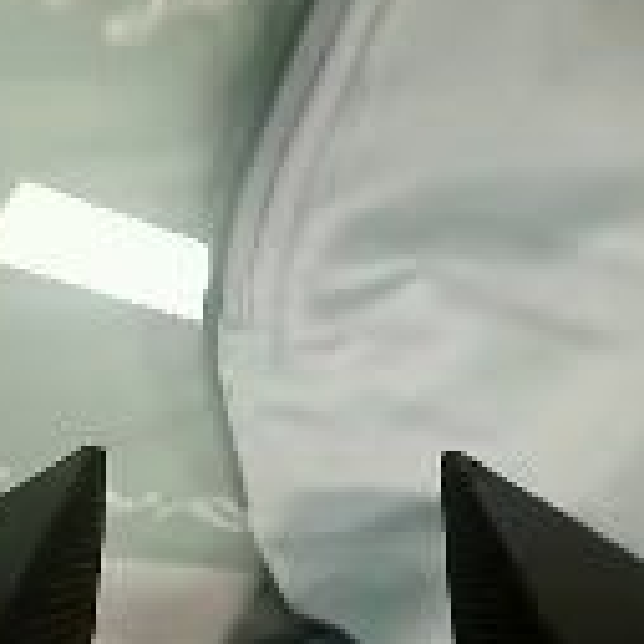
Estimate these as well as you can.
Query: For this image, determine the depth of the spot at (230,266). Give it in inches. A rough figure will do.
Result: 8 in
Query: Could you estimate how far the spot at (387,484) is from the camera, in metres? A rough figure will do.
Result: 0.28 m
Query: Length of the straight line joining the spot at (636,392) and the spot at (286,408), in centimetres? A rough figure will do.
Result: 10 cm
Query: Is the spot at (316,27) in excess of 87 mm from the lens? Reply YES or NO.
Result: YES
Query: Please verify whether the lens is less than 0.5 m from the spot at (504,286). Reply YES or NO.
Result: YES
